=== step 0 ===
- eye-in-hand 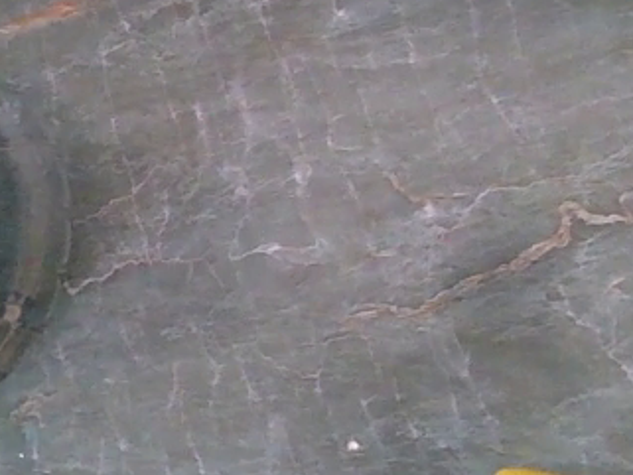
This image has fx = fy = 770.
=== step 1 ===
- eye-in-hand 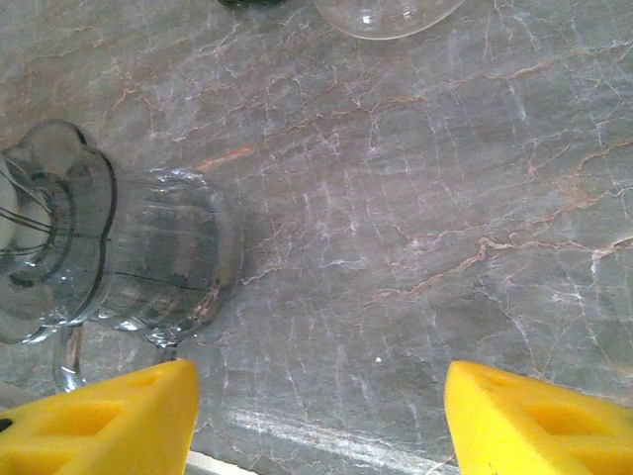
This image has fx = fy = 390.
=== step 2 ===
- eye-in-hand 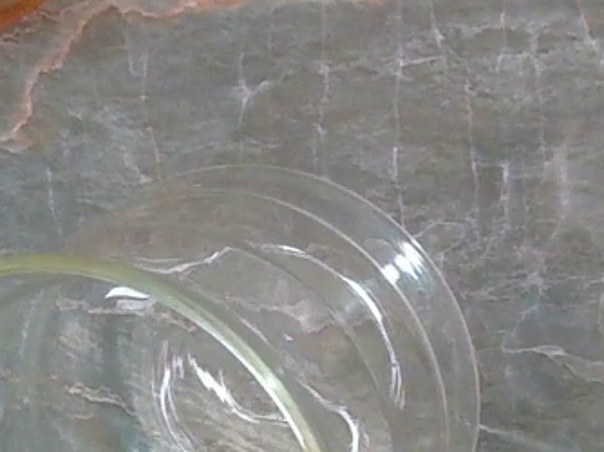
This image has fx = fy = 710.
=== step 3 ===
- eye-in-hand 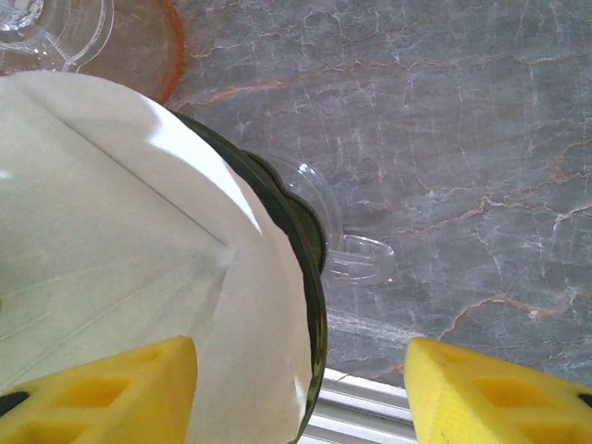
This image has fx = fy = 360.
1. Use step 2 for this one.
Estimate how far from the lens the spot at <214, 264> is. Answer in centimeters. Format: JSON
{"estimate_cm": 18.7}
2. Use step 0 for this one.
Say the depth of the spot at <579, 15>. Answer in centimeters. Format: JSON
{"estimate_cm": 20.0}
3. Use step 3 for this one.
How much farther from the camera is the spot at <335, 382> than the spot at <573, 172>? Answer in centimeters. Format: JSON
{"estimate_cm": 3.5}
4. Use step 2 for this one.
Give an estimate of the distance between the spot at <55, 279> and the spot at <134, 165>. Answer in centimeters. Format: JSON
{"estimate_cm": 3.9}
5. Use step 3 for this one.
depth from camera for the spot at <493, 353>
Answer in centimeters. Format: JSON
{"estimate_cm": 24.5}
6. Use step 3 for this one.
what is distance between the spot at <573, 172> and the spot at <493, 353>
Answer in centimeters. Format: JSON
{"estimate_cm": 13.0}
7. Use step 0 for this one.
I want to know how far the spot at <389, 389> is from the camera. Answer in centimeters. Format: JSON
{"estimate_cm": 20.4}
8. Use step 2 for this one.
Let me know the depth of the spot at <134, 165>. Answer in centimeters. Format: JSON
{"estimate_cm": 18.9}
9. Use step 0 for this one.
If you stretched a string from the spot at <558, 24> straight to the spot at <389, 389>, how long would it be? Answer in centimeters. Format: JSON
{"estimate_cm": 10.3}
